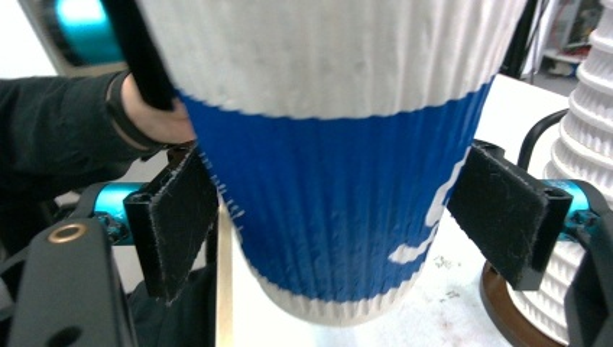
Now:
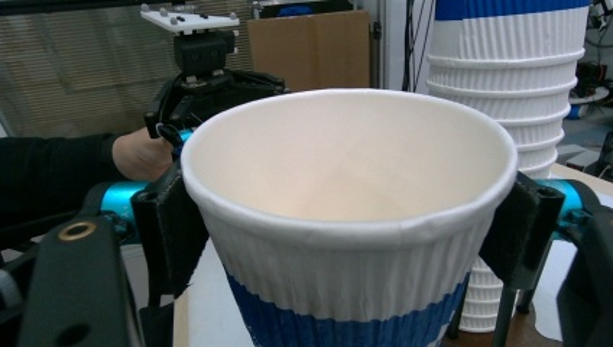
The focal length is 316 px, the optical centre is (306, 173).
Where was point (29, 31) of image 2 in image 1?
out of view
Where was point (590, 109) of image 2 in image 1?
out of view
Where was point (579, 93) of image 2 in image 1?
out of view
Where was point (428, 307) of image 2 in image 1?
on the gripper
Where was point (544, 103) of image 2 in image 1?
out of view
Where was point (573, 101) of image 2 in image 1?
out of view
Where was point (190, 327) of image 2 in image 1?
[235, 303]
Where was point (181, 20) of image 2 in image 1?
out of view
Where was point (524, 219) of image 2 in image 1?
on the gripper
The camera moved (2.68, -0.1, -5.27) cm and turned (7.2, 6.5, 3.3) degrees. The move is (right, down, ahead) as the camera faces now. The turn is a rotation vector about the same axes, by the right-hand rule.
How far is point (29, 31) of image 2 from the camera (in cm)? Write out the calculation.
In image 1: out of view, so can't triangulate
Depth ~ 175.4 cm
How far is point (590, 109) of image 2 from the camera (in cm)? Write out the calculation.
In image 1: out of view, so can't triangulate
Depth ~ 252.4 cm
